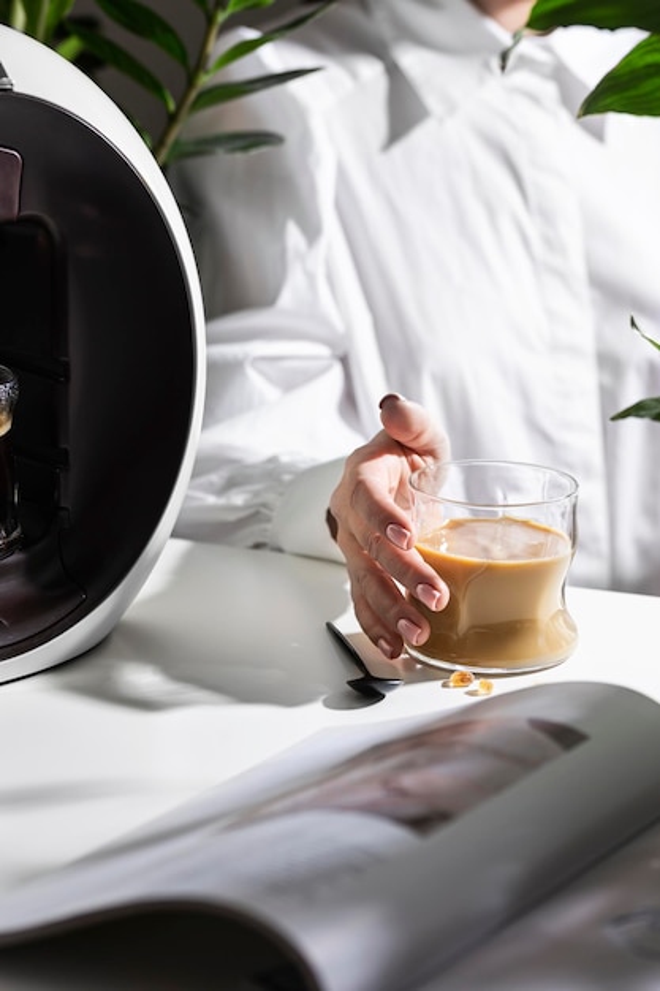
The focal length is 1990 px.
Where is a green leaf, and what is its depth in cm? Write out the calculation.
Position in the image: (242, 87)
Edges: (192, 103), (317, 70)
Size in the image = sqrt((317 - 192)^2 + (103 - 70)^2) = 129 px
True size ≈ 7.5 cm
Distance = focal length * true size / size in the image = 1990 * 7.5 / 129 = 115.7 cm
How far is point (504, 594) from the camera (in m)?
0.837
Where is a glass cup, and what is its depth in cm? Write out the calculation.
Position in the image: (497, 564)
Edges: (489, 461), (504, 672)
Size in the image = sqrt((504 - 489)^2 + (672 - 461)^2) = 212 px
True size ≈ 9.0 cm
Distance = focal length * true size / size in the image = 1990 * 9.0 / 212 = 84.5 cm
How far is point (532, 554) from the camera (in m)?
0.846
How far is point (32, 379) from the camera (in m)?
0.876
